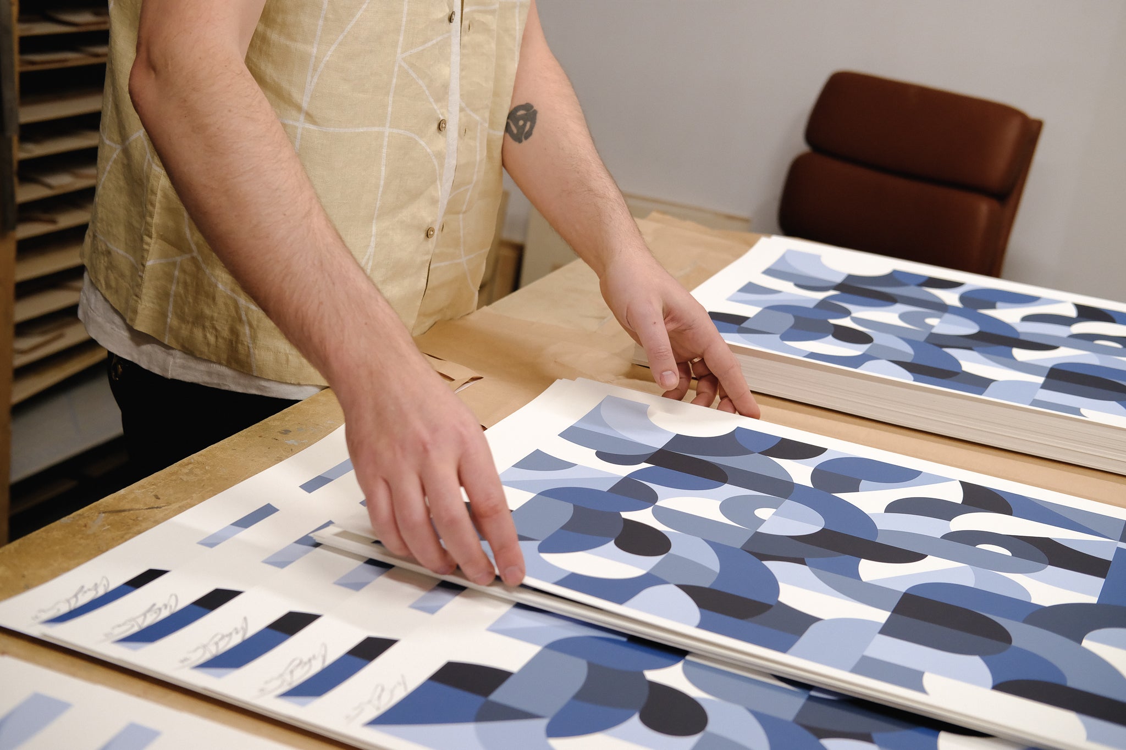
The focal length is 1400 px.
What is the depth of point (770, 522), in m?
1.18
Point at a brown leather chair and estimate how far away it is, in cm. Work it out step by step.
Pixel: (909, 172)
Edges: (791, 165), (1024, 181)
Size in the image = sqrt((1024 - 791)^2 + (181 - 165)^2) = 234 px
Actual size: about 46.0 cm
Depth = focal length * actual size / size in the image = 1400 * 46.0 / 234 = 275.2 cm
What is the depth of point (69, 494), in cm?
266.6
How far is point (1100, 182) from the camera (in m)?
2.96
